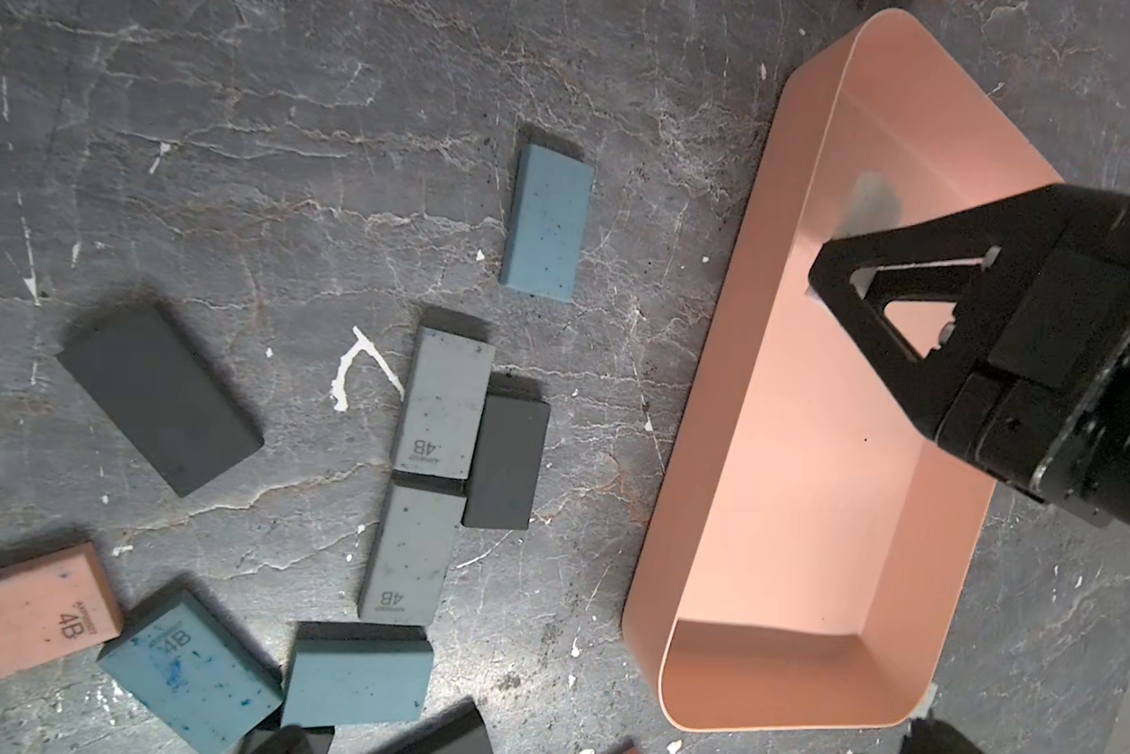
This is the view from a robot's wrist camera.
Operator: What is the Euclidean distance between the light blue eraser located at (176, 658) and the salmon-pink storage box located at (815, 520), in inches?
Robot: Around 10.4 inches.
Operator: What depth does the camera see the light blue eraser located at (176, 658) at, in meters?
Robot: Around 0.171 meters.
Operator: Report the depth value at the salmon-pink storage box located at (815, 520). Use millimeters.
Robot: Around 305 millimeters.
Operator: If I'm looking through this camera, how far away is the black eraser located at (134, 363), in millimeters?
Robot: Around 155 millimeters.
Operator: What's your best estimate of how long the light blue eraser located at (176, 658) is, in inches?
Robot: Around 1.7 inches.
